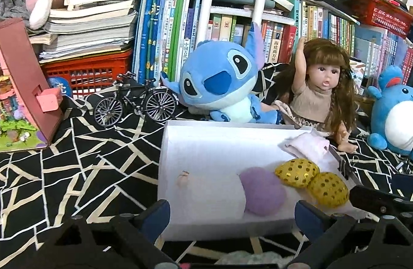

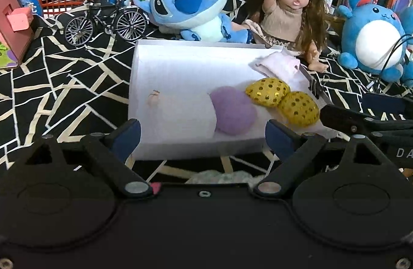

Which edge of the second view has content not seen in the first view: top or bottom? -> bottom
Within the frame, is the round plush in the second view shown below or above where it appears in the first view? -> above
